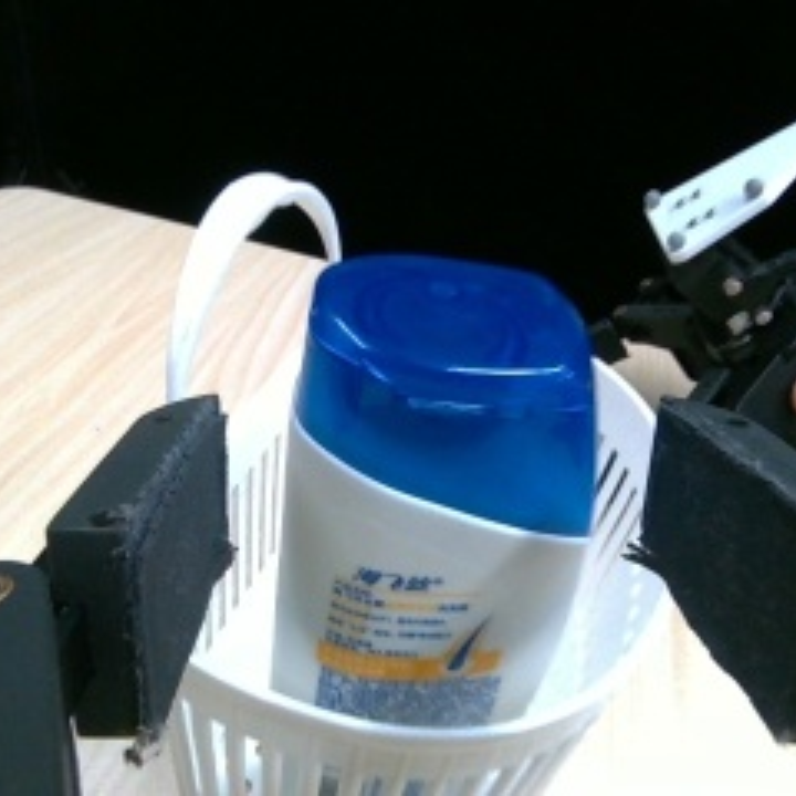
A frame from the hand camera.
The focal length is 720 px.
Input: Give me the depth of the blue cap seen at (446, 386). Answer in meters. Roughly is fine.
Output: ~0.10 m
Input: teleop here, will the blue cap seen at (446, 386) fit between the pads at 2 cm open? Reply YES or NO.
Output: NO
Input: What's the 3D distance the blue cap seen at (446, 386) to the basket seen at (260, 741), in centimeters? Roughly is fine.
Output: ~8 cm
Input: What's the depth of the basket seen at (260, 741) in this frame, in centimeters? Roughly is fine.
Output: ~14 cm
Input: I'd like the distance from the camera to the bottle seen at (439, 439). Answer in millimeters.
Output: ~102 mm
